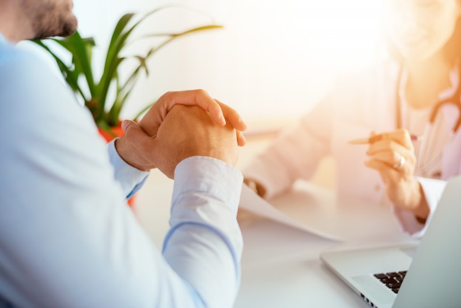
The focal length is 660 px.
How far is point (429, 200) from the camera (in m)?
1.197
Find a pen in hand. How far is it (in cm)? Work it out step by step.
Location: (378, 139)
Edge pixels: (348, 141), (420, 136)
Apparent size = sqrt((420 - 348)^2 + (141 - 136)^2) = 72 px
Actual size ≈ 13.1 cm
Distance = focal length * actual size / apparent size = 660 * 13.1 / 72 = 120.1 cm
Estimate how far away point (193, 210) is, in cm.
83.8
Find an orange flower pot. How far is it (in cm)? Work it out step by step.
Location: (111, 138)
Edge pixels: (110, 127), (132, 206)
Apparent size = sqrt((132 - 110)^2 + (206 - 127)^2) = 82 px
Actual size ≈ 15.8 cm
Distance = focal length * actual size / apparent size = 660 * 15.8 / 82 = 127.2 cm
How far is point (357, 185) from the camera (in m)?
1.473
